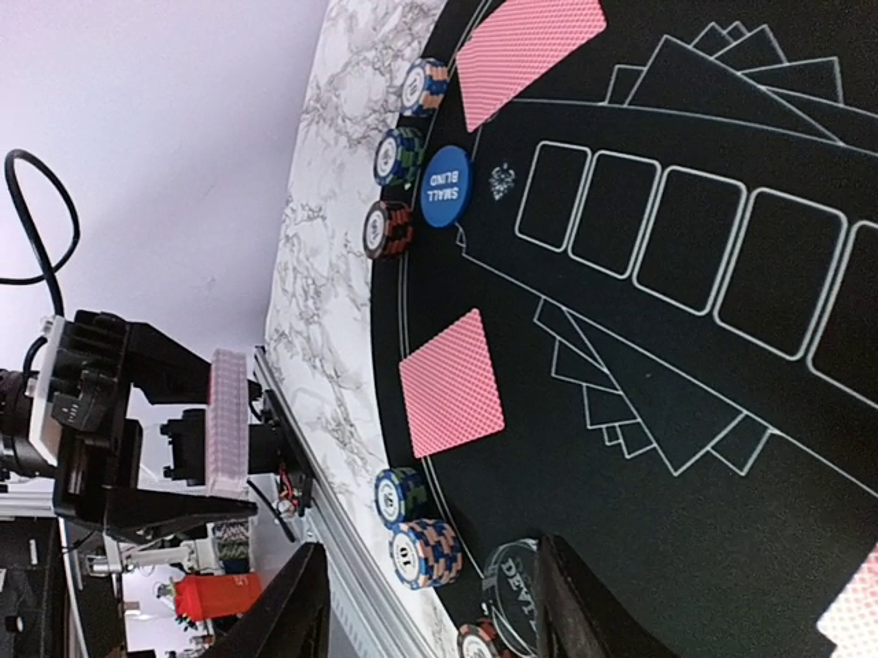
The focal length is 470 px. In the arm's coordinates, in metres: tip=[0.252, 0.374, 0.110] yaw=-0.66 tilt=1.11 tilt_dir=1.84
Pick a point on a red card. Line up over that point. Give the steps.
Red card: pixel (528, 34)
Spot straight below the gripper: (665, 488)
Error right in the picture ≈ -0.049 m
Error up in the picture ≈ 0.213 m
Picture right, in the arm's axes = (cos(yaw), sin(yaw)) = (cos(-0.66), sin(-0.66)) = (0.790, -0.613)
Picture up, in the arm's axes = (-sin(yaw), cos(yaw)) = (0.613, 0.790)
Move = error right × picture right + error up × picture up = -0.049 × (0.790, -0.613) + 0.213 × (0.613, 0.790) = (0.092, 0.198) m
Goal = tip + move = (0.252, 0.374) + (0.092, 0.198) = (0.344, 0.572) m
Distance to move = √(0.092² + 0.198²) = 0.218 m
Lined up already (within 0.02 m)? 0.218 ≥ 0.02, so no
